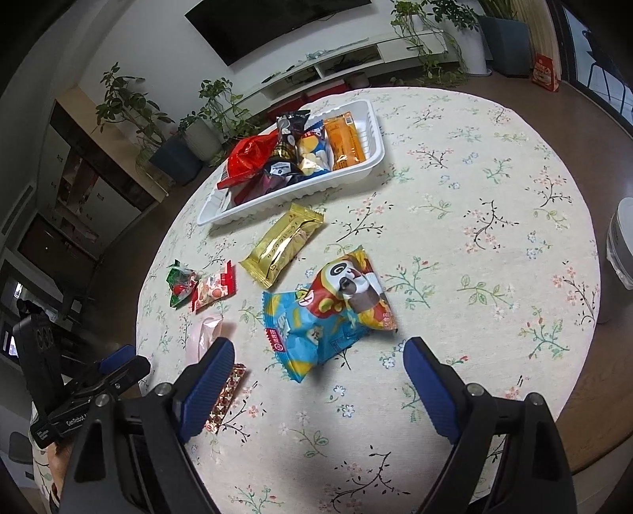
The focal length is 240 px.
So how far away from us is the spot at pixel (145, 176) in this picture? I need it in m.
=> 2.098m
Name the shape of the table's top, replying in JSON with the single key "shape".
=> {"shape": "round"}
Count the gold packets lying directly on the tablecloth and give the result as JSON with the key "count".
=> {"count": 1}
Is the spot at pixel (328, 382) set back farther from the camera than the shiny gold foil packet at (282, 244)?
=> no
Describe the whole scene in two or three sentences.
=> A table with a floral-patterned cloth holds colourful snack and candy packets, some lying loose and others in a white container. Dark gripper jaws with blue pads reach in from the bottom of the view. Behind the table are potted plants, a low cabinet and a wall-mounted screen.
